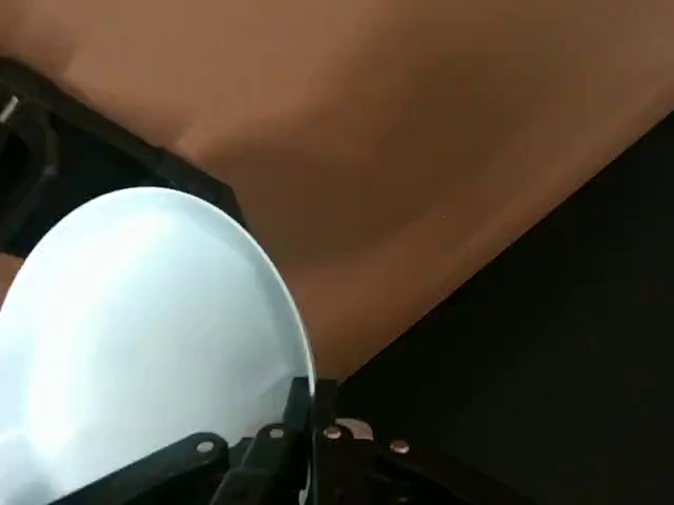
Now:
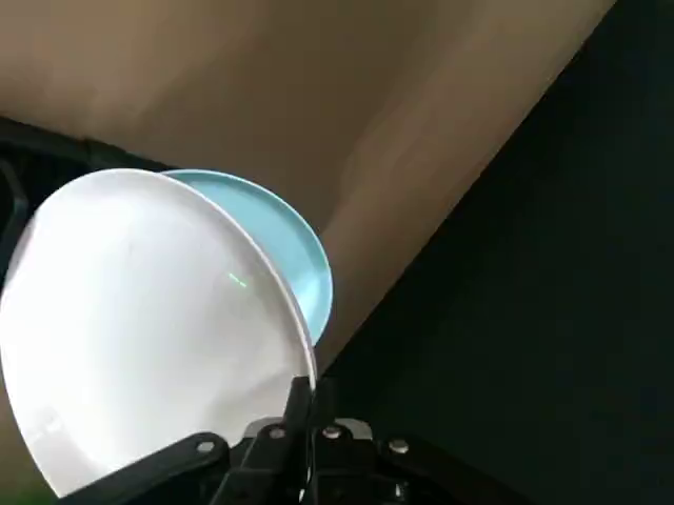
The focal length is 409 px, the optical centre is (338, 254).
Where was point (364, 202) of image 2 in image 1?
[360, 242]
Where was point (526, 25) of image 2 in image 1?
[581, 91]
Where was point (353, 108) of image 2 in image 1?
[359, 126]
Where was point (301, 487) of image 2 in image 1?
on the gripper
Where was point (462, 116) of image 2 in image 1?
[492, 174]
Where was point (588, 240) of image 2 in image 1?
[615, 352]
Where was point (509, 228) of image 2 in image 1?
[524, 316]
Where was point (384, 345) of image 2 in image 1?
[356, 415]
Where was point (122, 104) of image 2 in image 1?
[64, 30]
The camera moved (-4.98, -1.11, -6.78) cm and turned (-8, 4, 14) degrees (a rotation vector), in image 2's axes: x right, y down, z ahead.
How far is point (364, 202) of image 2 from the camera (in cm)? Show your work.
Same point in image 1: (360, 242)
Lens distortion: small
Without the rotation = (360, 242) rotated by (8, -4, -14) degrees = (321, 183)
Disparity in x = 321 - 364 = -43 px
Pixels from centre = 321 - 338 = -17 px
Depth = (focal length · move right - pixels from centre · move ahead) / disparity = (409 · (-4.98) - (-17) · (-6.78)) / (-43) = (-2036.82 - 115.26) / (-43) = -2152.08 / (-43) = 50.0 cm
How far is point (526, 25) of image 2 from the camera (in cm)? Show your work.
Same point in image 1: (581, 91)
Lens distortion: small
Without the rotation = (581, 91) rotated by (8, -4, -14) degrees = (506, -26)
Disparity in y = -26 - 25 = -51 px
Pixels from centre = -26 - 254 = -280 px
Depth = (focal length · move down - pixels from centre · move ahead) / disparity = (409 · (-1.11) - (-280) · (-6.78)) / (-51) = (-453.99 - 1898.4) / (-51) = -2352.39 / (-51) = 46.1 cm
